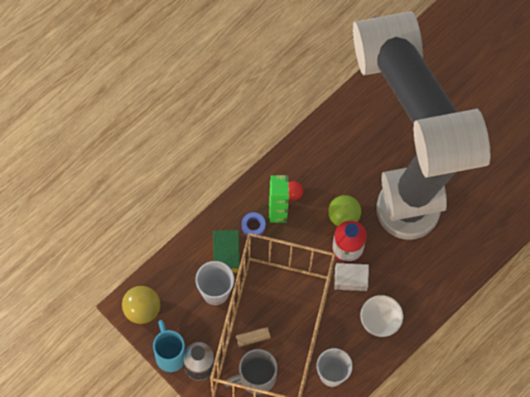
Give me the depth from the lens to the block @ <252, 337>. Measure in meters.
3.62 meters
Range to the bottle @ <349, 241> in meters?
3.58 meters
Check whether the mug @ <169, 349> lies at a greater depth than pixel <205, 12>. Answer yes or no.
no
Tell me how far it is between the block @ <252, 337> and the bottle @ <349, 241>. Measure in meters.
0.30 meters
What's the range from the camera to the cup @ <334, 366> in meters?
3.61 meters
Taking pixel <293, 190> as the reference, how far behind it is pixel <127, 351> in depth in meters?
0.76 meters
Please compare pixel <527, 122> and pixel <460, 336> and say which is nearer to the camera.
pixel <527, 122>
